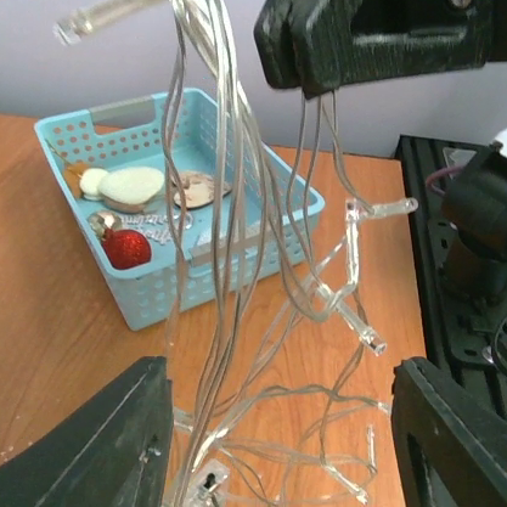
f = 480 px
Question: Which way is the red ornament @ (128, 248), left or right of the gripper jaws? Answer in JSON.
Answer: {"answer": "left"}

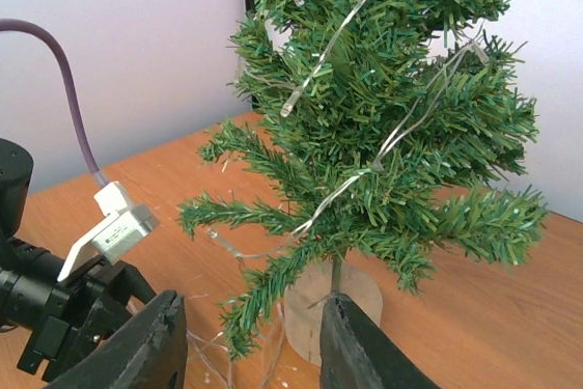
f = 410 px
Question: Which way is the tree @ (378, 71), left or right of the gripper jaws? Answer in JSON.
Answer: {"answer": "right"}

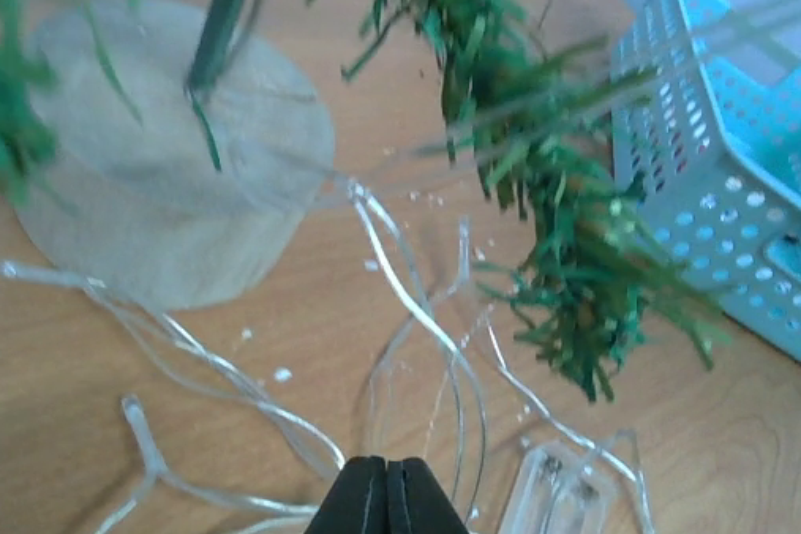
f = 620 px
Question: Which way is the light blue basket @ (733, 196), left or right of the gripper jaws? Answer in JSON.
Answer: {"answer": "right"}

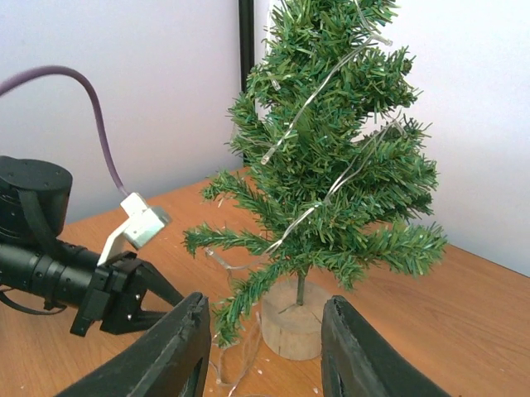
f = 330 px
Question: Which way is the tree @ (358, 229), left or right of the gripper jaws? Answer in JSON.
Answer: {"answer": "right"}

